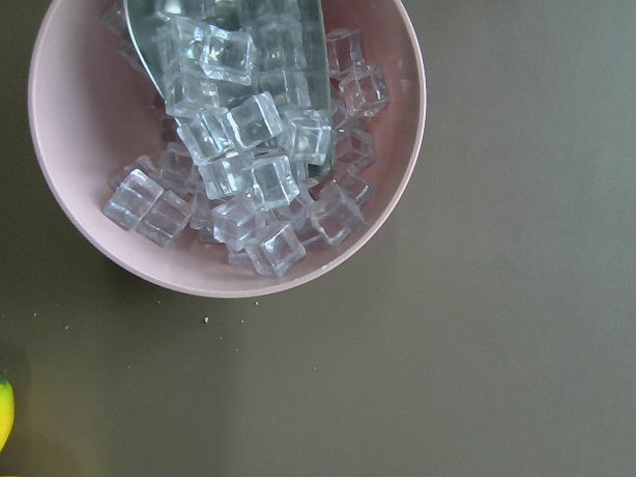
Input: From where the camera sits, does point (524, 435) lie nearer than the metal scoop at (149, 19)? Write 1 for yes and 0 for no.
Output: 0
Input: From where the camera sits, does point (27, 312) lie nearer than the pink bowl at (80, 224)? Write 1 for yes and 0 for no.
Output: 0
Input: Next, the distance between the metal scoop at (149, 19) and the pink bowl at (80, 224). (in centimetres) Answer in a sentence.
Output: The distance from the metal scoop at (149, 19) to the pink bowl at (80, 224) is 11.2 centimetres.
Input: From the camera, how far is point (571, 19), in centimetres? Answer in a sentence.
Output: The camera is separated from point (571, 19) by 33.7 centimetres.
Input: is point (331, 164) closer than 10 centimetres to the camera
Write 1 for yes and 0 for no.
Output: 0
